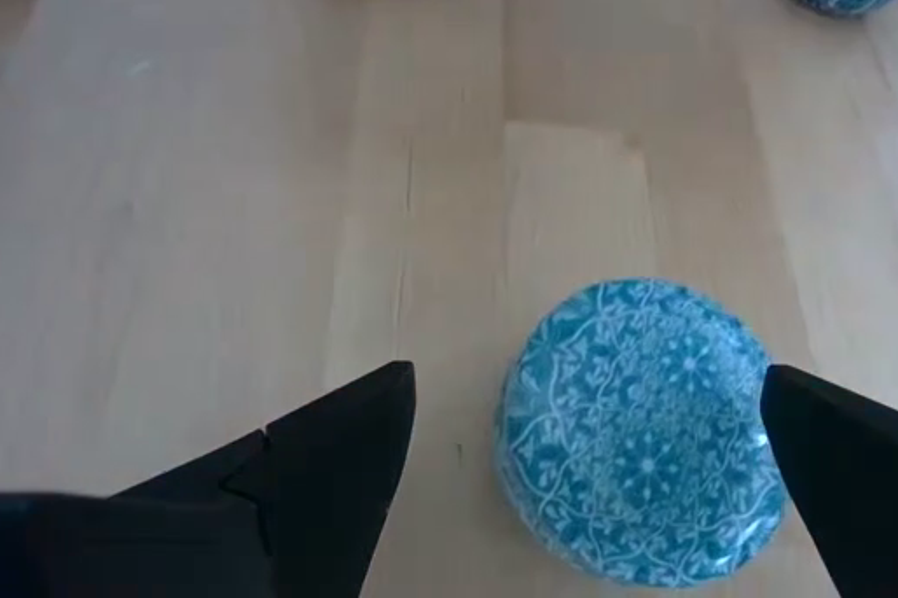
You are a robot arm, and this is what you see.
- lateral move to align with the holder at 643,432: right by 13 millimetres
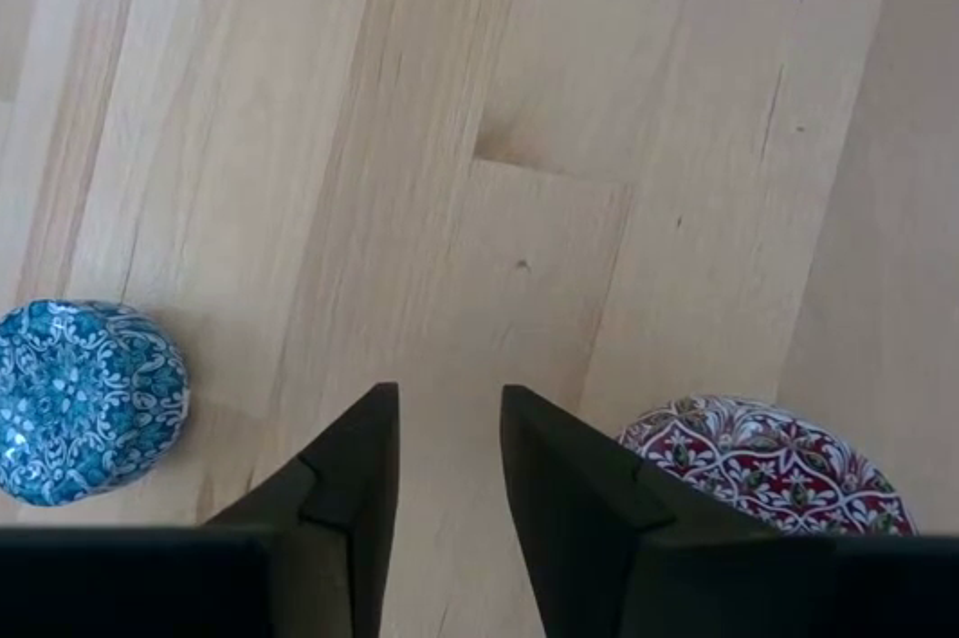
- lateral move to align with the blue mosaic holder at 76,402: left by 102 millimetres
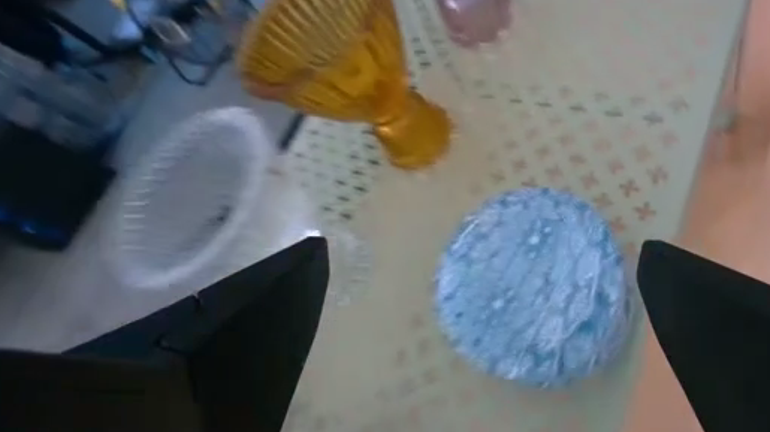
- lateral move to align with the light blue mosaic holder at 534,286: right by 20 millimetres
